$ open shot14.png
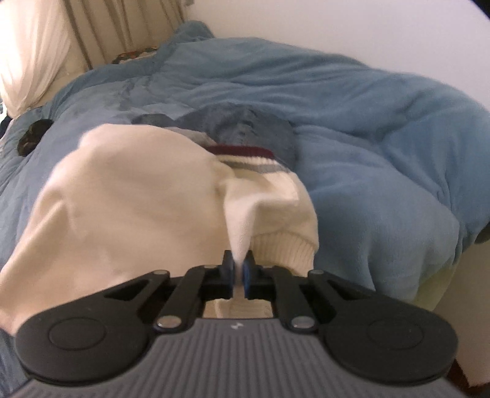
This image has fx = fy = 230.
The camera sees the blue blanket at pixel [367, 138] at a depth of 0.34 metres.
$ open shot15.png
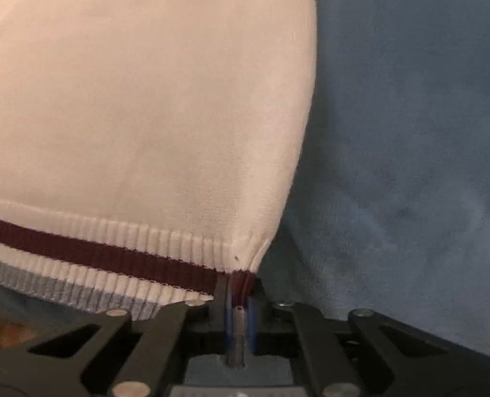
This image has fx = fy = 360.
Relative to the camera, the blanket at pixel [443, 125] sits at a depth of 0.15 metres.
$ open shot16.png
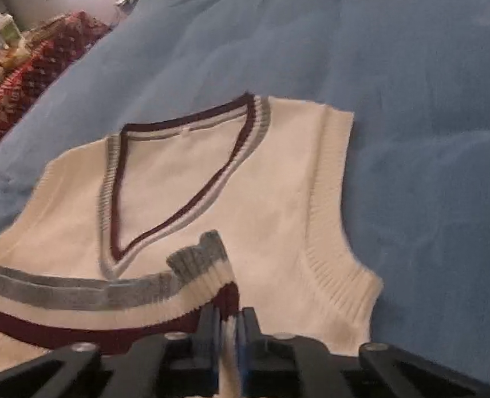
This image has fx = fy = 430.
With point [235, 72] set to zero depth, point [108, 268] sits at -0.16 metres.
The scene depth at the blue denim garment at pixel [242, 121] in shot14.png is 0.32 metres.
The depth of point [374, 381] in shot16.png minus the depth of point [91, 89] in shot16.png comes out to -0.59 metres.
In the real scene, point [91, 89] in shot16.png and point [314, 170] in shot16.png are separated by 0.50 metres, point to point.
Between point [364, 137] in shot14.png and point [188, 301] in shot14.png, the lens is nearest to point [188, 301] in shot14.png.
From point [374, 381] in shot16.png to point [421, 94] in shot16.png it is 0.29 metres.
